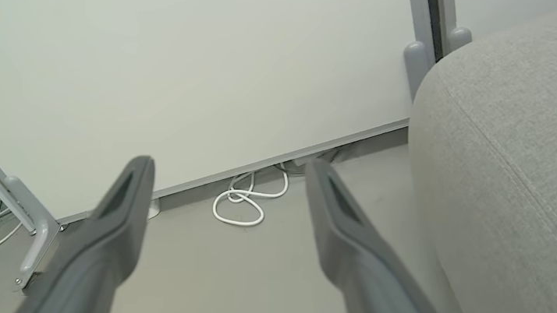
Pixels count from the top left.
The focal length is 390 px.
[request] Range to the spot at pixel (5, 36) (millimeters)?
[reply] 667 millimeters, roughly.
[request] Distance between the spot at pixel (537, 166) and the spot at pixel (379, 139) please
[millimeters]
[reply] About 651 millimeters apart.
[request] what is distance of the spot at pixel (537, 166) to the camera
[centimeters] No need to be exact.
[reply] Its depth is about 29 centimeters.
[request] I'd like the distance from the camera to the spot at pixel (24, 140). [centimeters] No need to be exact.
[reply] Close to 80 centimeters.
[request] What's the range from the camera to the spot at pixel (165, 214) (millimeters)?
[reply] Looks like 955 millimeters.
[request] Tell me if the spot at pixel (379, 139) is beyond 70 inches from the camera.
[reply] no
